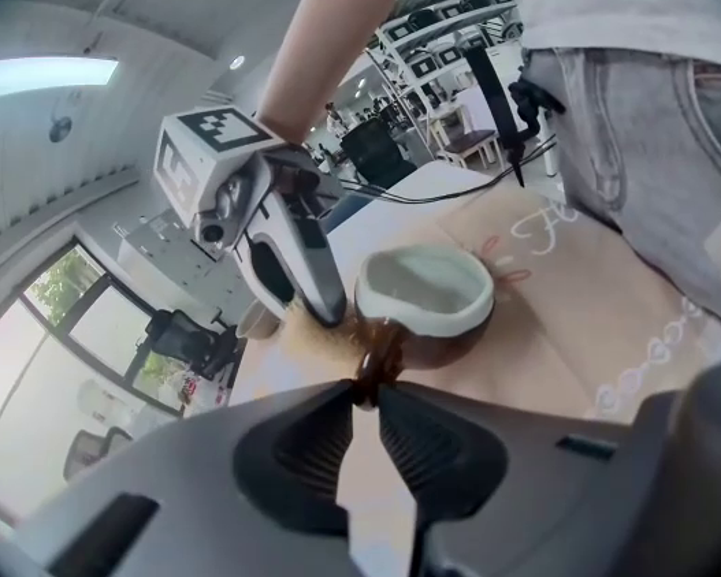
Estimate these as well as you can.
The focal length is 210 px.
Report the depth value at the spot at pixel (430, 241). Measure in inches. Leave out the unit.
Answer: 10.6
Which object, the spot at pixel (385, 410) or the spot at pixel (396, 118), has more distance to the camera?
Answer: spot at pixel (396, 118)
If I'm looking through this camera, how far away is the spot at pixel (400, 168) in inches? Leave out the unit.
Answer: 72.5
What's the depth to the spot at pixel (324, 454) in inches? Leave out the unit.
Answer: 3.0
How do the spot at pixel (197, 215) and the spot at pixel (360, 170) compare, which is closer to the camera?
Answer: spot at pixel (197, 215)
